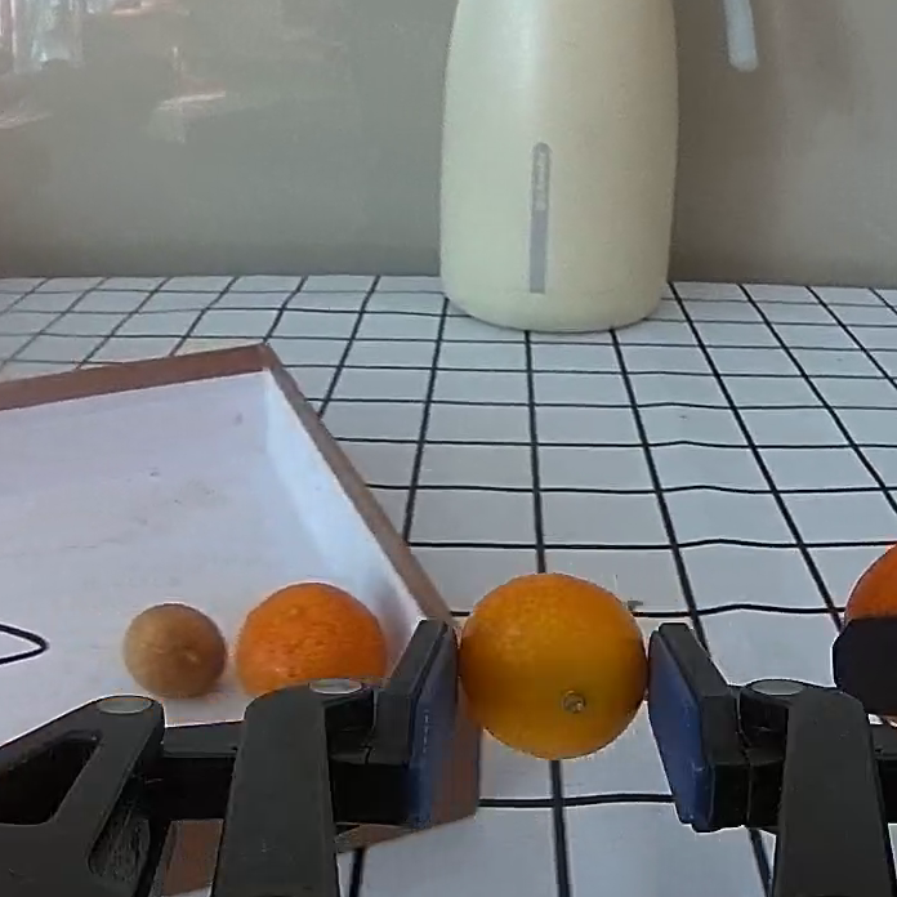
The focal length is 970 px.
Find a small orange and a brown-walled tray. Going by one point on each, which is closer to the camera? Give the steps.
Small orange: at (553, 665), depth ≈ 14.0 cm
Brown-walled tray: at (351, 485), depth ≈ 27.4 cm
Compare the depths: 14.0 < 27.4
Closer to the camera: small orange
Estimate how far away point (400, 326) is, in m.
0.519
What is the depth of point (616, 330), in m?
0.527
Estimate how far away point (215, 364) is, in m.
0.351
